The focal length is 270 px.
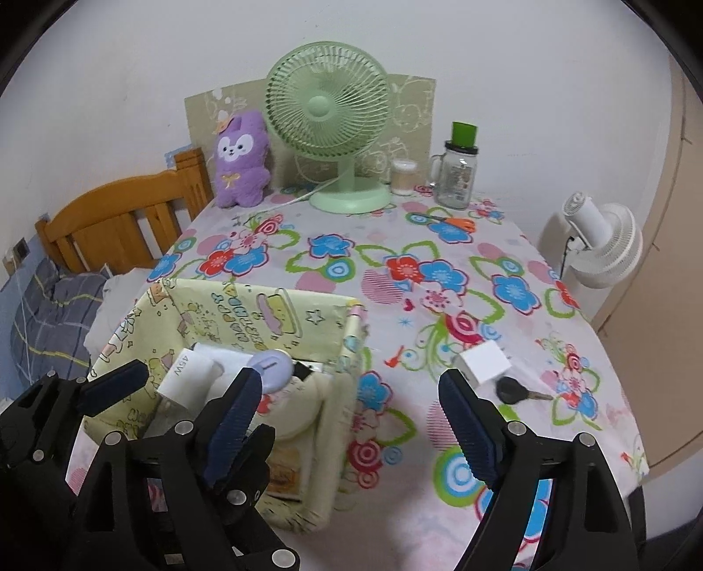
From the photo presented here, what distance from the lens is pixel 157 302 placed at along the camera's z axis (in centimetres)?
20.5

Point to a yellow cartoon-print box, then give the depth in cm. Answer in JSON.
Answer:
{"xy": [280, 316], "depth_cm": 20.5}

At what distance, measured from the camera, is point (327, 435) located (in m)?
0.124

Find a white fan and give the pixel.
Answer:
(602, 236)

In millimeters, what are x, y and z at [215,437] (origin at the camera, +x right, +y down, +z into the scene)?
(-41, 41, 67)

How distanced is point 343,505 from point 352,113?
470 mm

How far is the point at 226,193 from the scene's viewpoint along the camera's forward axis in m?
0.515

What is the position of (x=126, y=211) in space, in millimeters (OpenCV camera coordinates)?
(-667, -268, 572)

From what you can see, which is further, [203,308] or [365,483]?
[203,308]

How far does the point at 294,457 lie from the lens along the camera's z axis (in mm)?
168

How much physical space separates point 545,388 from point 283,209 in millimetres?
534

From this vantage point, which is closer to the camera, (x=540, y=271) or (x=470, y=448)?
(x=470, y=448)

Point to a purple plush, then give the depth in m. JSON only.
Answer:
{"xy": [241, 160], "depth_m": 0.477}

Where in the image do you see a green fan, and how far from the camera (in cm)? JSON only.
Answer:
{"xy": [327, 109], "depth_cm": 32.7}

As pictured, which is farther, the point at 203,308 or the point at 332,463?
the point at 203,308

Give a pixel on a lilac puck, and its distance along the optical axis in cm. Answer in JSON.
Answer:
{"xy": [272, 366], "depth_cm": 20.2}

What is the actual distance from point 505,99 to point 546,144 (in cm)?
18.1

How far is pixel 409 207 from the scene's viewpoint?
1.699 ft

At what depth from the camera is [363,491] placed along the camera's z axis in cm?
17.4

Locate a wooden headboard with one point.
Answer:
(118, 219)

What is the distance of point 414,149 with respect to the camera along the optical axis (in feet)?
1.843

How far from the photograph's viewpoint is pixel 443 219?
1.581ft

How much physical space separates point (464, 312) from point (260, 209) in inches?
17.58
